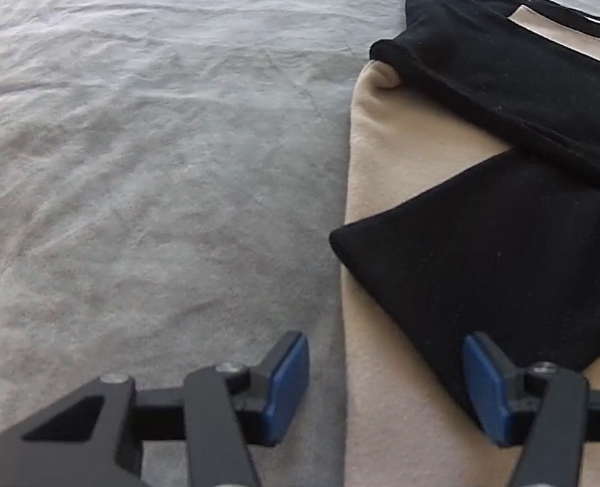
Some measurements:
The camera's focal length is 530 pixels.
- Estimate the distance between the camera and the grey bed at (73,91). No need to be exact.
- 259 mm
- Report the depth value at the point at (501,85). No need to be exact.
- 267 mm
- Give the 3D distance separating the grey bed at (73,91) and the point at (328,372). No need to be exact.
- 204 mm
